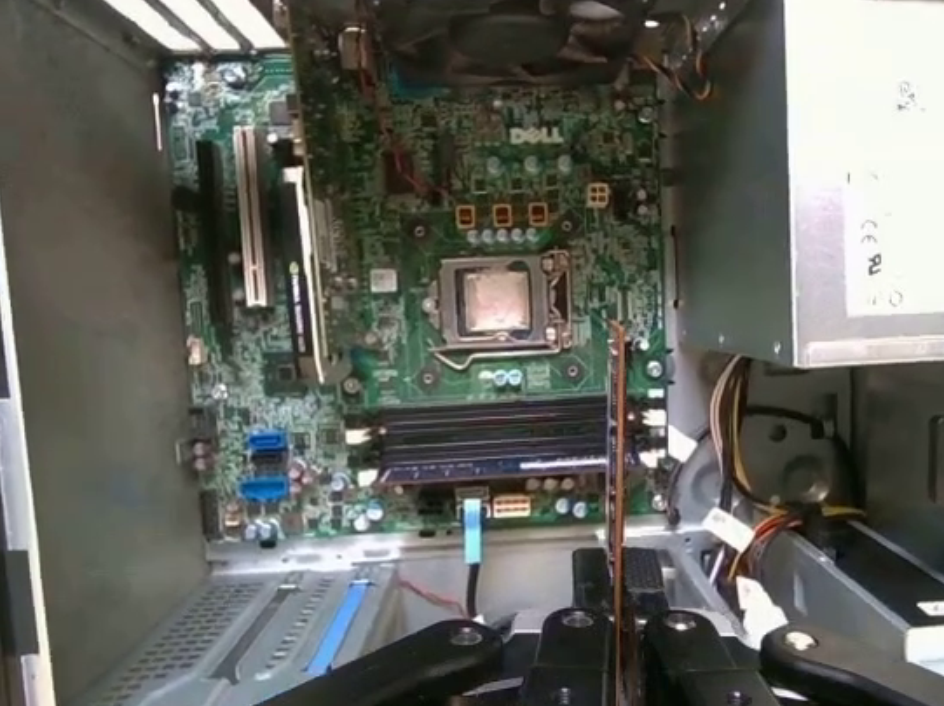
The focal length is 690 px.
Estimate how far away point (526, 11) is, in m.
0.23
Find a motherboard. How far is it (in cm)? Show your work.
Location: (414, 260)
Edges: (183, 287), (662, 266)
Size in the image = √((662 - 183)² + (287 - 266)²) = 479 px
Physical size ≈ 24.3 cm
Depth = focal length · physical size / size in the image = 690 · 24.3 / 479 = 35.0 cm
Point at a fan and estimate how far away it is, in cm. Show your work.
Location: (489, 11)
Edges: (376, 11), (648, 11)
Size in the image = 648 - 376 = 272 px
Physical size ≈ 8.7 cm
Depth = focal length · physical size / size in the image = 690 · 8.7 / 272 = 22.1 cm
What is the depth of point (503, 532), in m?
0.38
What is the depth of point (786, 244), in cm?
22.5
